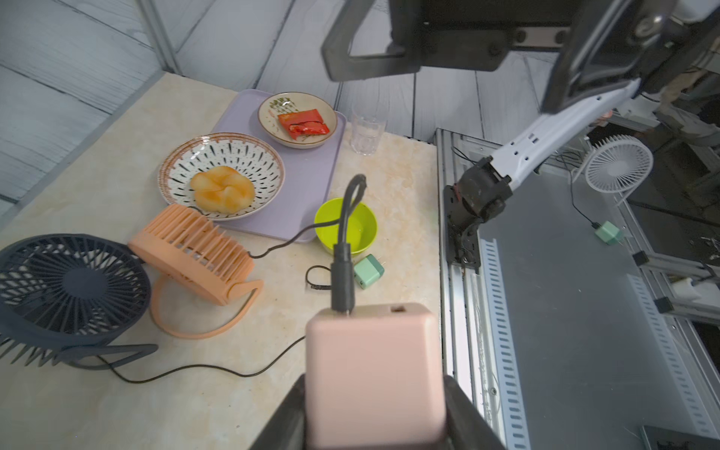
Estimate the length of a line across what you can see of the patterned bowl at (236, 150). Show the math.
Actual size ≈ 19.6 cm
Edges: (169, 154), (276, 195)
Size in the image = sqrt((276 - 169)^2 + (195 - 154)^2) = 115 px
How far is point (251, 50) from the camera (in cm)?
57.8
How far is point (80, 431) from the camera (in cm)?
28.5
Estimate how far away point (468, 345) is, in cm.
42.3
